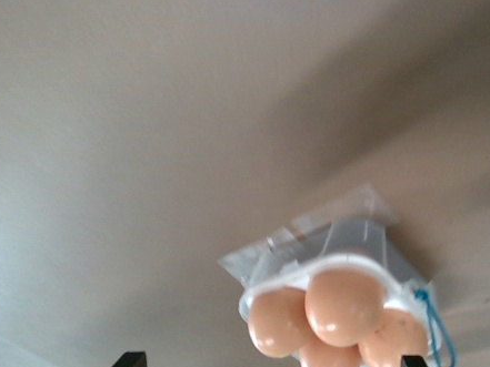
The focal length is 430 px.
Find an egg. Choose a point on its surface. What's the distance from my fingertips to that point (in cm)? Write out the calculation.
Where the fingertips would meet: at (277, 364), depth ≈ 16.4 cm
Egg: at (343, 297), depth ≈ 22.0 cm
Ahead = object depth − fingertip depth = 22.0 − 16.4 = 5.6 cm
Right of the fingertips ≈ 3.0 cm
Down from the fingertips ≈ -1.4 cm
Straight-line distance = √(ahead² + right² + down²) = √(5.6² + 3.0² + (-1.4)²) = 6.5 cm
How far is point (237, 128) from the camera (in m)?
0.222
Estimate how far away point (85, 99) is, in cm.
23.0
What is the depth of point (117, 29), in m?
0.198
